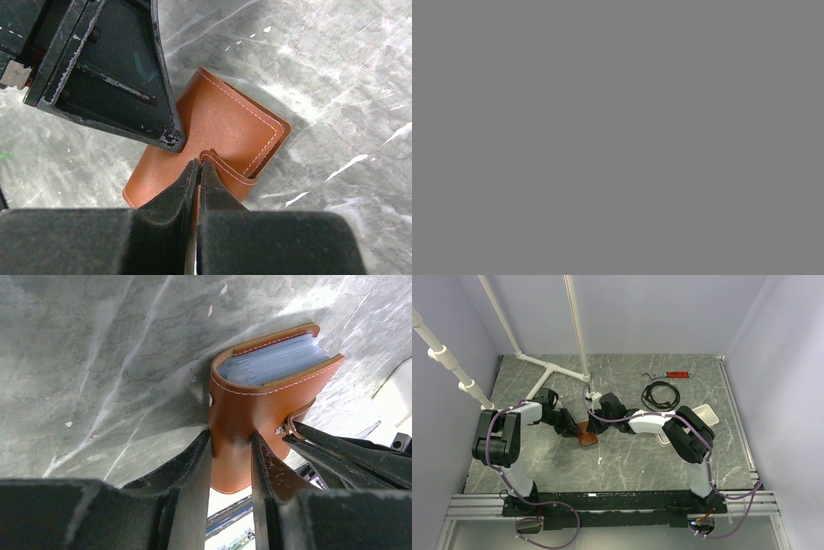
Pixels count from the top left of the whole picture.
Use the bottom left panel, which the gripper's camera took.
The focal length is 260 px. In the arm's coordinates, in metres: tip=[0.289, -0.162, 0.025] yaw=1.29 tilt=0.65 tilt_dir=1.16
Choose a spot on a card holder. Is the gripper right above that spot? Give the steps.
Card holder: pixel (261, 390)
Where the gripper would land: (233, 437)
Offset right in the image ≈ 0.009 m
Offset up in the image ≈ 0.047 m
Image right, in the arm's axes = (cos(yaw), sin(yaw)) = (cos(1.29), sin(1.29)) = (0.277, 0.961)
Image up, in the arm's axes = (-sin(yaw), cos(yaw)) = (-0.961, 0.277)
Move = offset right · image right + offset up · image up = 0.009 · (0.277, 0.961) + 0.047 · (-0.961, 0.277) = (-0.043, 0.022) m
Goal = tip + move = (0.289, -0.162) + (-0.043, 0.022) = (0.246, -0.140) m
Distance to move = √((-0.043)² + 0.022²) = 0.048 m
Lined up (within 0.02 m)? 0.048 ≥ 0.02, so no
